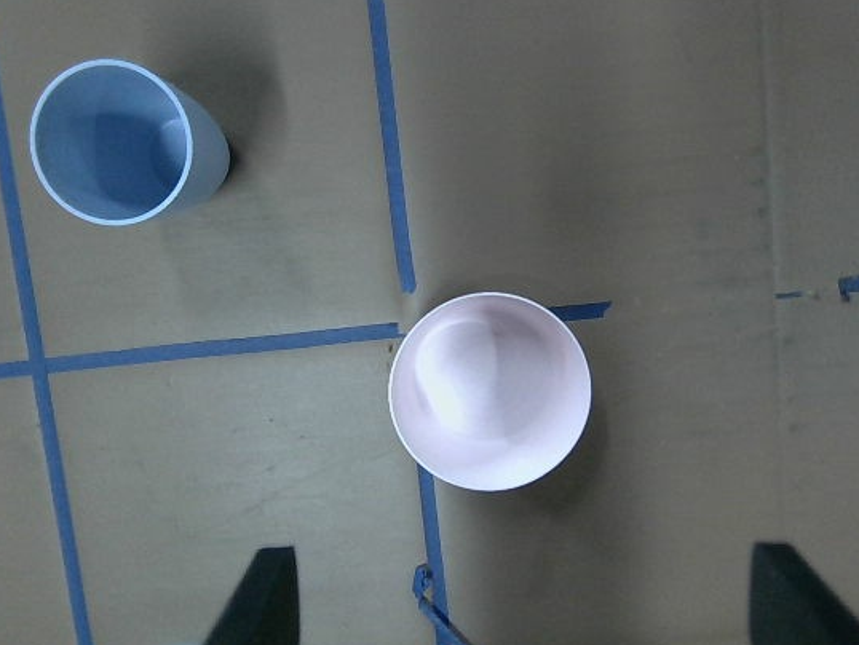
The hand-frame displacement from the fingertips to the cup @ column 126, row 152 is 21.5 cm to the left, 10.7 cm up and 28.6 cm forward.
